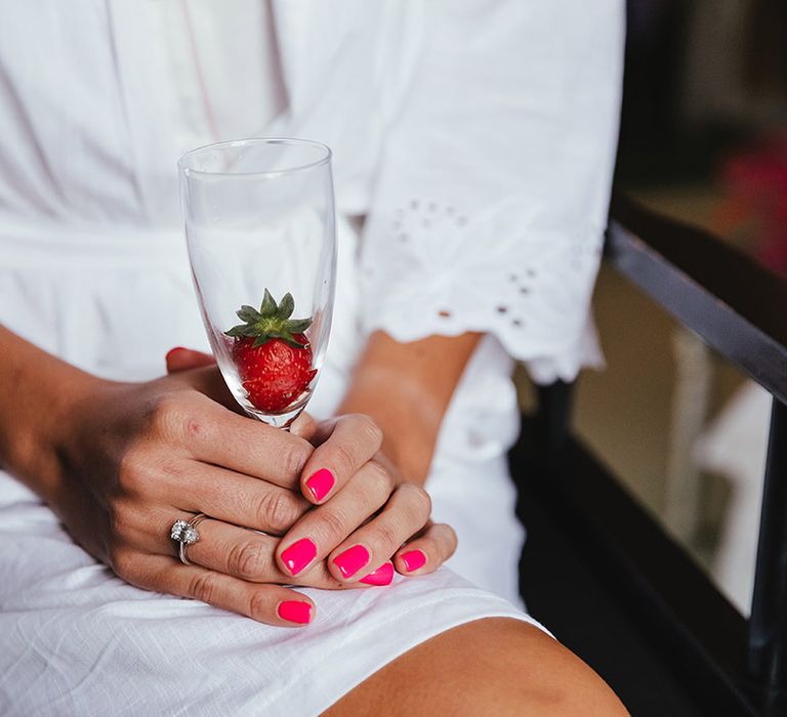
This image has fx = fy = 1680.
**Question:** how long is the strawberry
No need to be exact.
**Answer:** 4 cm.

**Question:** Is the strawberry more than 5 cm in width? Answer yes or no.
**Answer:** No.

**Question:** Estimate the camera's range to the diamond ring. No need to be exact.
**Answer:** 61 cm.

